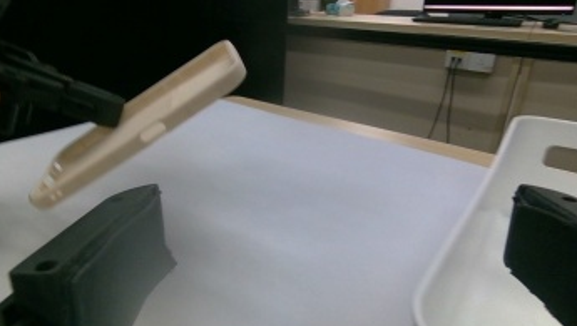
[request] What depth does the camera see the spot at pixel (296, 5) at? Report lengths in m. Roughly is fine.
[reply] Its depth is about 2.04 m.
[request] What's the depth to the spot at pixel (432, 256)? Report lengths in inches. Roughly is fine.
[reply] Its depth is about 11 in.
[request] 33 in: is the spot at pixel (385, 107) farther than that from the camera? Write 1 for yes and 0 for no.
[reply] 1
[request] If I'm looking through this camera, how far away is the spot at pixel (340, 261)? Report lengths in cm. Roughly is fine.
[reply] About 28 cm from the camera.
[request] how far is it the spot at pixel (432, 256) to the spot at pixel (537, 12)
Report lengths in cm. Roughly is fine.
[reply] ~166 cm
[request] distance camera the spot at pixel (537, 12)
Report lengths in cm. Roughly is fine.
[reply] Its depth is about 148 cm.
